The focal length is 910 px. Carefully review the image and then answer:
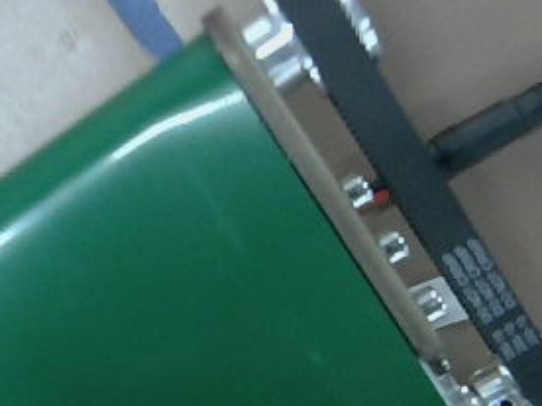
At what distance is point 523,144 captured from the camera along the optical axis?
0.842ft

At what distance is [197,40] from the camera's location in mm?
187

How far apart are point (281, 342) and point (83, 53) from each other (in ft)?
0.357

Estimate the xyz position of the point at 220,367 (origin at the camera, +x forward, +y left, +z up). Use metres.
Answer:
(0.191, 0.010, -0.035)

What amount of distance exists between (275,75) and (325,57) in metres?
0.010

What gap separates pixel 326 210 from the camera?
186 mm

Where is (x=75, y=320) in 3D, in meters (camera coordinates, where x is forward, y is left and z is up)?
(0.189, 0.041, -0.025)

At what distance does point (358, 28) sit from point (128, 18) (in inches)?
3.48

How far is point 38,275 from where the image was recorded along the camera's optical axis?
0.187 metres

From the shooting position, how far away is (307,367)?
19.1 centimetres

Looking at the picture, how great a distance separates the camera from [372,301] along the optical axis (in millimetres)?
189

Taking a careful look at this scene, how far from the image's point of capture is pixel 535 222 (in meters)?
0.260

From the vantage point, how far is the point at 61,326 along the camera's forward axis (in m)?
0.189

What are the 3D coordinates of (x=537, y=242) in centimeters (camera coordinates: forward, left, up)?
(26.1, -7.2, -1.1)

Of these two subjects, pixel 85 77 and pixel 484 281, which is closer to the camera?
pixel 484 281

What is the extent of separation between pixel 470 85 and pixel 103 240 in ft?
0.384

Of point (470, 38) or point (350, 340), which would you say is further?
point (470, 38)

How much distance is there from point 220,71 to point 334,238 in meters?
0.041

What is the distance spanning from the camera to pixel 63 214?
18.6cm

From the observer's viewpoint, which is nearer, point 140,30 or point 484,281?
point 484,281

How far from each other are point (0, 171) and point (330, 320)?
117mm
